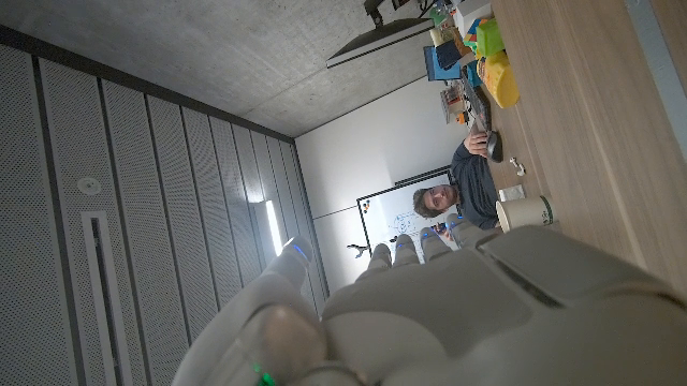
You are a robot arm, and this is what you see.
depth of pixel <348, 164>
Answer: 245.8 cm
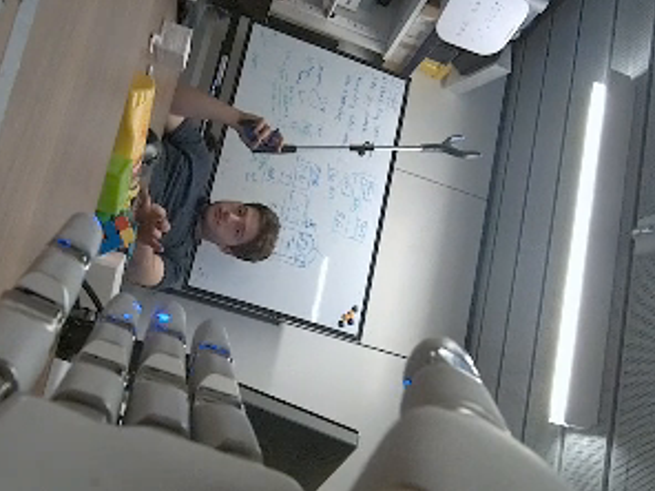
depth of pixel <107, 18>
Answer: 39.0 cm
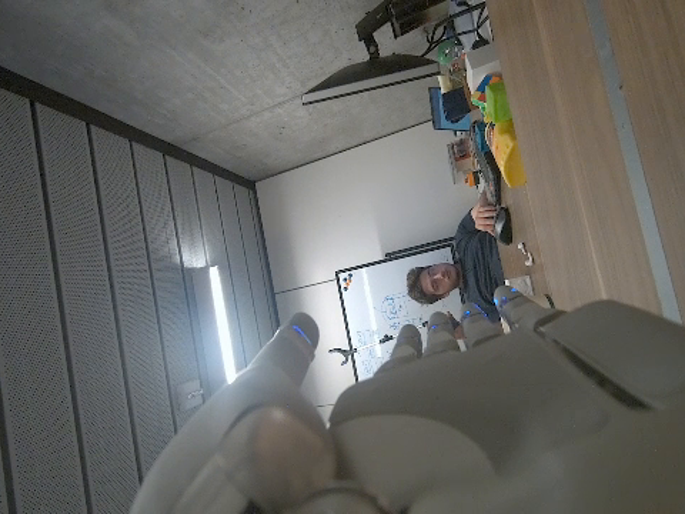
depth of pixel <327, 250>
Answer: 247.3 cm
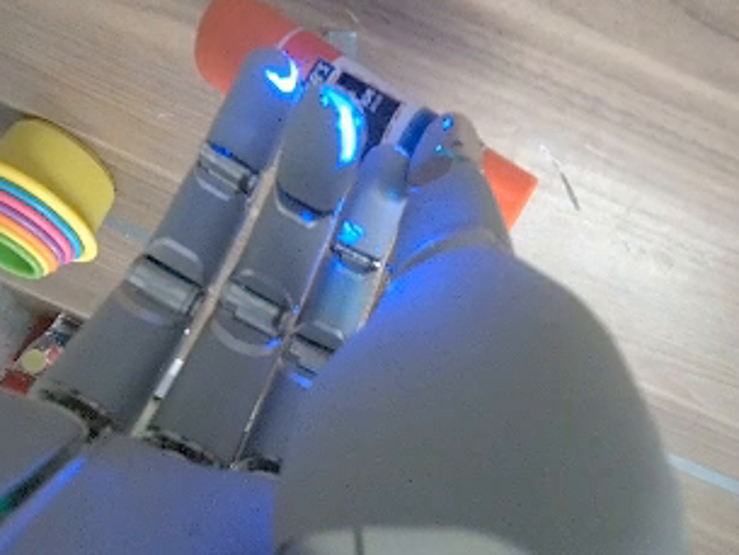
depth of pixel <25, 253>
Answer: 32.1 cm
